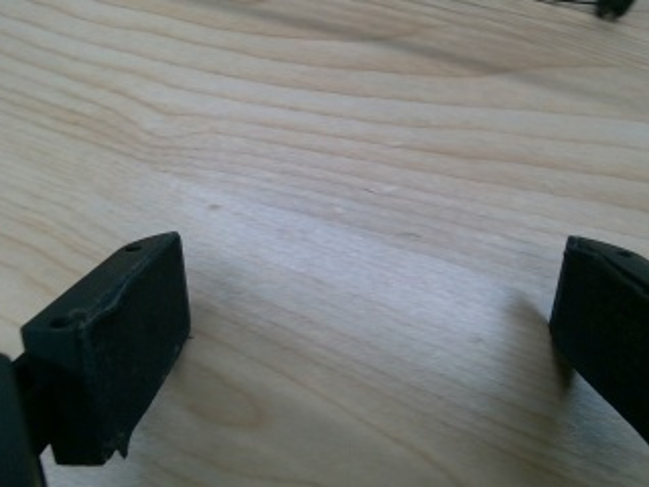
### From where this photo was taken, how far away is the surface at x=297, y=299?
About 10.4 centimeters.

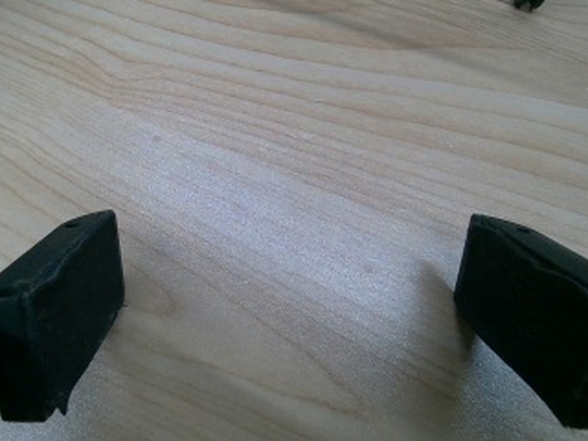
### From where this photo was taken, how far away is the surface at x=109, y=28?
About 13.8 centimeters.

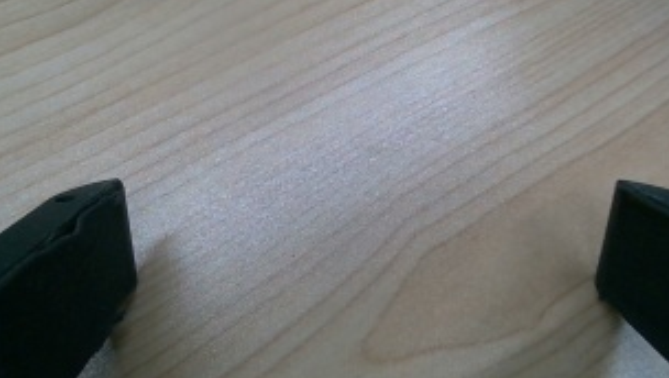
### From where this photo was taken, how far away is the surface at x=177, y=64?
About 11.7 centimeters.

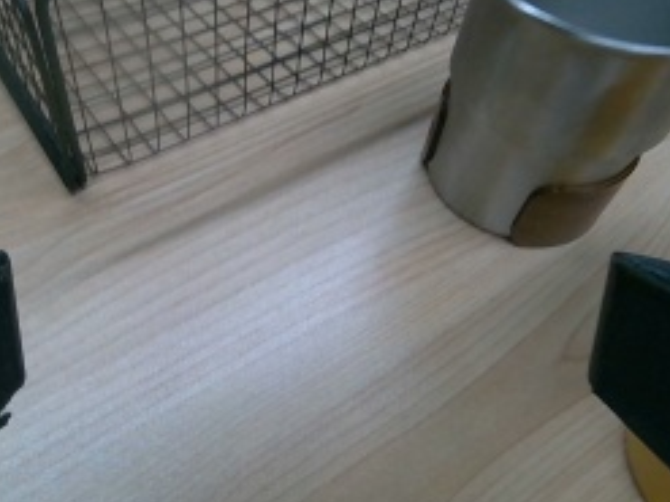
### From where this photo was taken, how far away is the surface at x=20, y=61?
About 20.1 centimeters.

